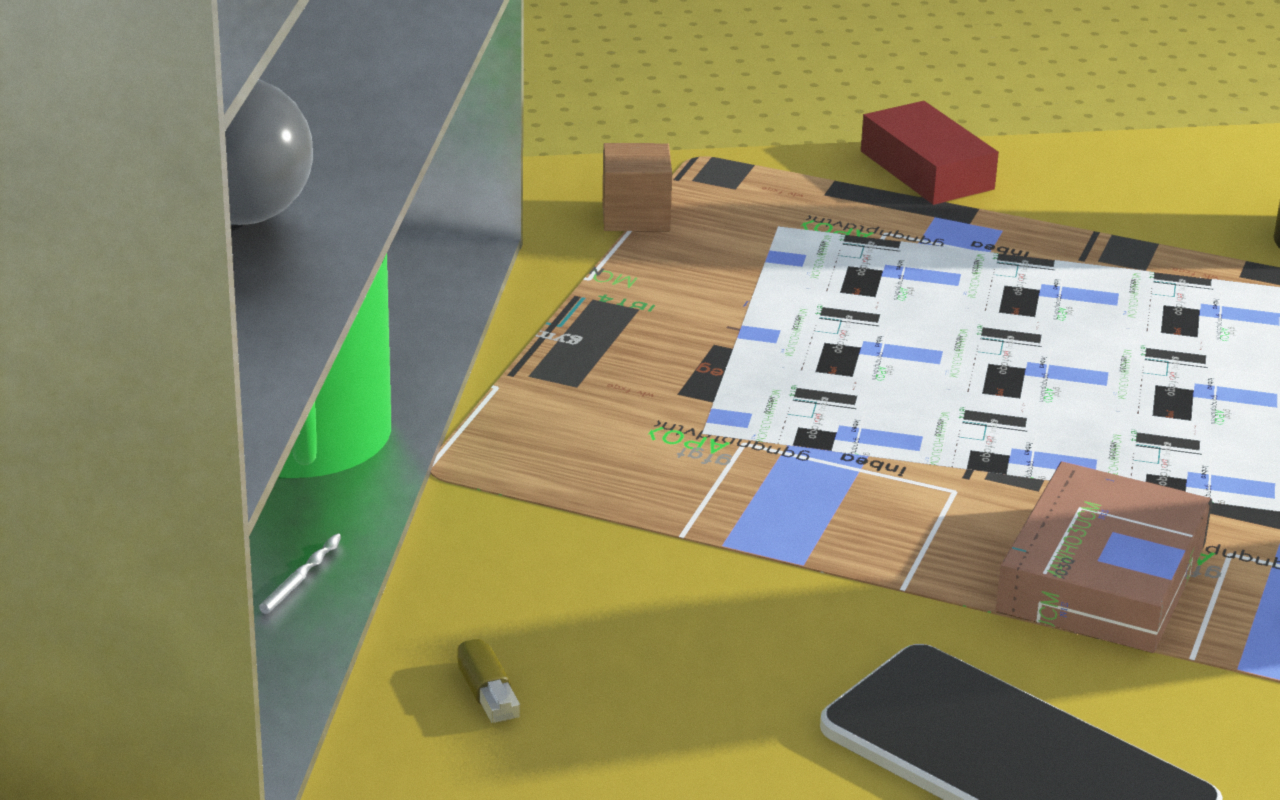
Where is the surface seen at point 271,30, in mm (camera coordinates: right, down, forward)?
(-120, -120, 892)

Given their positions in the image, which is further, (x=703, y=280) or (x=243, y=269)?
(x=703, y=280)

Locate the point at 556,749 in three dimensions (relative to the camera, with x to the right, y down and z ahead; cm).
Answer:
(-3.2, 13.6, 106.4)

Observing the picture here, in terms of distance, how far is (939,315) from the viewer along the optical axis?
136.1 cm

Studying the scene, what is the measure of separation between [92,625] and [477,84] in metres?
0.499

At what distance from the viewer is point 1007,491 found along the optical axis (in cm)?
122.7

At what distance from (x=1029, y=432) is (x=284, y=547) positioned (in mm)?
351

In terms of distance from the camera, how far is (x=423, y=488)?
121.6 centimetres

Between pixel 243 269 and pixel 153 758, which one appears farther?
pixel 243 269

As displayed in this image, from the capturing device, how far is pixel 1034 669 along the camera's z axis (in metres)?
1.116

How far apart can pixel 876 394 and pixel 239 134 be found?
37.0cm

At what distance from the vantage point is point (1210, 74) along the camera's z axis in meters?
3.439

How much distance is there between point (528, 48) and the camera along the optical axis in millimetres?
3454

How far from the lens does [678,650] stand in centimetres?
112.1

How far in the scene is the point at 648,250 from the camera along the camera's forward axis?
1411 mm

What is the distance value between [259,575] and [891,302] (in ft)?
1.252

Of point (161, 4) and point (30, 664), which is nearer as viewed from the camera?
point (161, 4)
